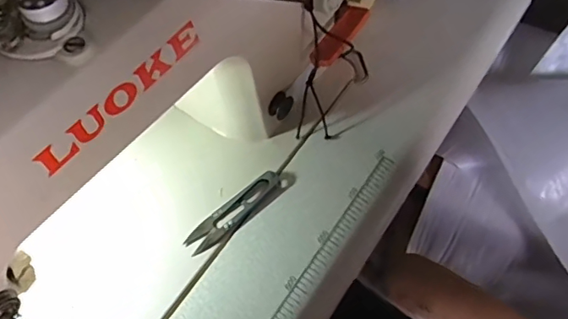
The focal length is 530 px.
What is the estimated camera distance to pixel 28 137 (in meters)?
0.289

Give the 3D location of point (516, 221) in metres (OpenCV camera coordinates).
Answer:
(0.308, 0.082, 0.683)

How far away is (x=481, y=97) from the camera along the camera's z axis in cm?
84.2

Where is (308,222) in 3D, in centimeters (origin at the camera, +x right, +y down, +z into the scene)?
(2.2, 5.8, 48.0)

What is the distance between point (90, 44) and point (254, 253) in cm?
23.5

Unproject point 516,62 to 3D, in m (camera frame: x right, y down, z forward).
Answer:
(0.340, -0.143, 0.766)

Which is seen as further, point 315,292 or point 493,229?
point 493,229

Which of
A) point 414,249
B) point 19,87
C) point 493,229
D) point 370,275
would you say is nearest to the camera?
point 19,87

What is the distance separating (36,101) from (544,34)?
0.781m

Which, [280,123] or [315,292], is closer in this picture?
[315,292]

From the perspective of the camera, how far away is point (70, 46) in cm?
30.2

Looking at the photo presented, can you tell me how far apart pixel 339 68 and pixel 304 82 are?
3.10 inches

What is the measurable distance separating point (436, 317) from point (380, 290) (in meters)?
0.140

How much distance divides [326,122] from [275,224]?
0.123 metres

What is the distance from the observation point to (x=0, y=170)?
0.282 m

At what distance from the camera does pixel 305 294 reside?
447mm

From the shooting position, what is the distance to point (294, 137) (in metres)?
0.523

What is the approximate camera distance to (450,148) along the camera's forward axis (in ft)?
2.410

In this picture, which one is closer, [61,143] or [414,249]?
[61,143]

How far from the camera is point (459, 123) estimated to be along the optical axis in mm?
711

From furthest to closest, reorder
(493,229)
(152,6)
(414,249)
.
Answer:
(414,249) > (493,229) > (152,6)

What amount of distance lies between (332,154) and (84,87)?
0.267m

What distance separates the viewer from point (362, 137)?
525mm
